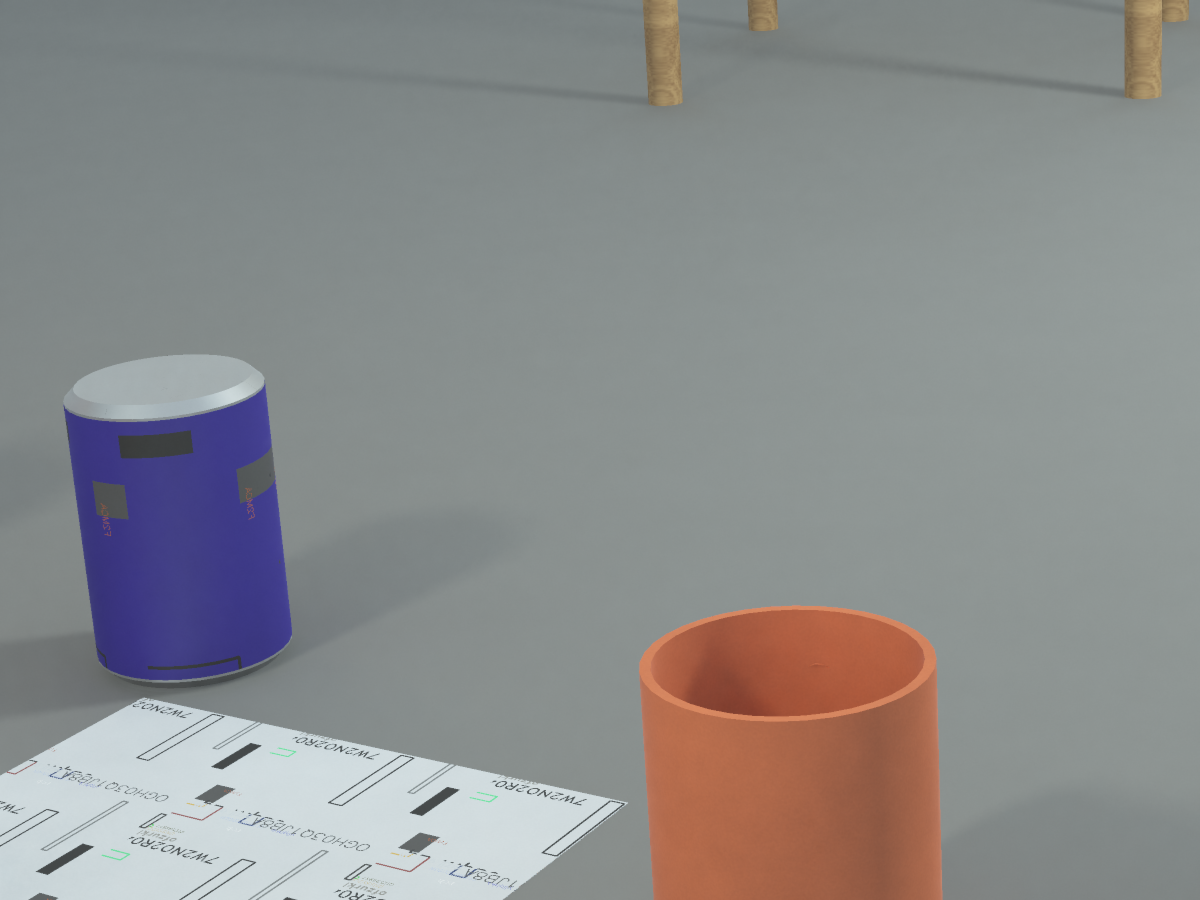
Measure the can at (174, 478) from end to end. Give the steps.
Physical span: about 12.5 cm
Edge pixels: (159, 357), (200, 685)
Span in the image = sqrt((200 - 159)^2 + (685 - 357)^2) = 331 px
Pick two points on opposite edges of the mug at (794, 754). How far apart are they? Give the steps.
Physical span: about 7.6 cm
Edge pixels: (645, 758), (938, 751)
Span in the image = sqrt((938 - 645)^2 + (758 - 751)^2) = 293 px
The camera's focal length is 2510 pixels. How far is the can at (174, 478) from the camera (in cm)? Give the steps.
Distance from the camera = focal length * physical span / span in the image = 2510 * 12.5 / 331 = 94.8 cm
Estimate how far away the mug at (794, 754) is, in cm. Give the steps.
Distance from the camera = focal length * physical span / span in the image = 2510 * 7.6 / 293 = 65.1 cm
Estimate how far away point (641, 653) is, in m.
0.94
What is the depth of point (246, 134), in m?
2.03
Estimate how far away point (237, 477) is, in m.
0.92
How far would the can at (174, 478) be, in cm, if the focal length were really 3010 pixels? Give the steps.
Distance from the camera = focal length * physical span / span in the image = 3010 * 12.5 / 331 = 113.7 cm
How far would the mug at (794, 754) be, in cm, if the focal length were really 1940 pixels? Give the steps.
Distance from the camera = focal length * physical span / span in the image = 1940 * 7.6 / 293 = 50.3 cm
